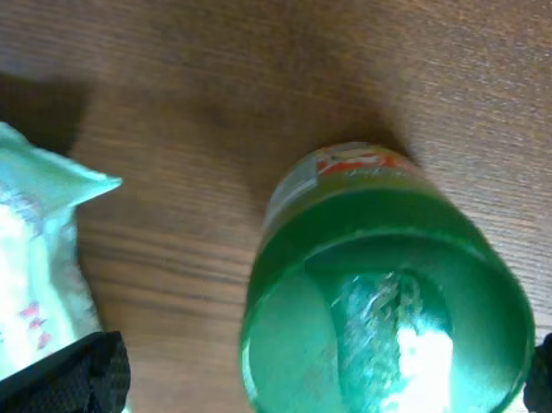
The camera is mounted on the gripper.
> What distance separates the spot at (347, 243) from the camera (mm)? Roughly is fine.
79 mm.
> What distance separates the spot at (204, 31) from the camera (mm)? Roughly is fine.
146 mm.
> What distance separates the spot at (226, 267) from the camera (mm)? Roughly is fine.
177 mm.
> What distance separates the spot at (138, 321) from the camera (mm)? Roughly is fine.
189 mm.
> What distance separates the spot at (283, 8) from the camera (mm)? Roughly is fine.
141 mm.
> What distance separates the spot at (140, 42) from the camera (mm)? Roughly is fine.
149 mm.
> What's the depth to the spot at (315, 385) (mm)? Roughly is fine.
91 mm.
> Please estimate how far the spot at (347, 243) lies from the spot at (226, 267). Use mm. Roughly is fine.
105 mm.
